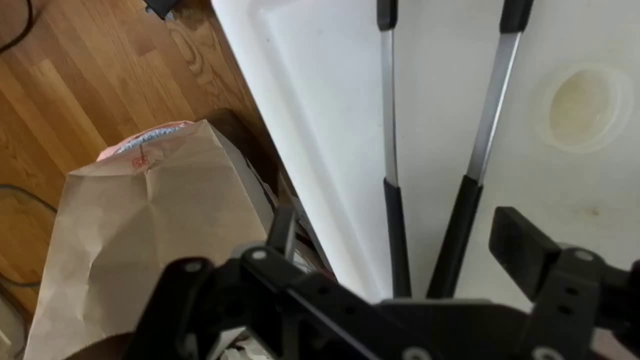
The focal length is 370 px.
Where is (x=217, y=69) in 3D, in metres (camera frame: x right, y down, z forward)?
(-0.323, -0.344, 1.130)

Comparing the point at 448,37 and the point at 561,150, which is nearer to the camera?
the point at 448,37

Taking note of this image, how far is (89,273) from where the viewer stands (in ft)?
1.103

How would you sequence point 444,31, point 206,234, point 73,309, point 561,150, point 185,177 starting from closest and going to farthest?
point 444,31 < point 561,150 < point 73,309 < point 206,234 < point 185,177

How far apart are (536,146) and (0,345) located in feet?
5.264

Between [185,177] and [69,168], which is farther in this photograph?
[69,168]

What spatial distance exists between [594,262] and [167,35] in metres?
1.203

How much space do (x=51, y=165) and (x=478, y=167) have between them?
139.2 cm

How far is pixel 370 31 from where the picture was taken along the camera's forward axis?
0.185 metres

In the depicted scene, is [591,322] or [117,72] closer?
[591,322]

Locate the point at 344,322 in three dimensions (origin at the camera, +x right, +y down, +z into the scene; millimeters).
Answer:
(5, 31, 81)

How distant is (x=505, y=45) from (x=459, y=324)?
0.158m

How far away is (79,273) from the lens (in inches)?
13.39

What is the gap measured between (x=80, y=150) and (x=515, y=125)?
1331 millimetres

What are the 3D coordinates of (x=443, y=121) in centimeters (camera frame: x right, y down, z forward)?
(6.7, -3.3, 20.4)

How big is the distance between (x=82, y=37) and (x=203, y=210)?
0.971 metres

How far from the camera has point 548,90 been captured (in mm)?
201

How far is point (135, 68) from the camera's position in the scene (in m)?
1.115

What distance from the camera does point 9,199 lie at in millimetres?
1226

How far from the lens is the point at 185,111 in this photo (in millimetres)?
1167

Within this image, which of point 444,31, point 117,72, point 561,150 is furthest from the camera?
point 117,72

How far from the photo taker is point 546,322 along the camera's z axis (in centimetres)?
7.9

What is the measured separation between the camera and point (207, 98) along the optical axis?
1.158 m
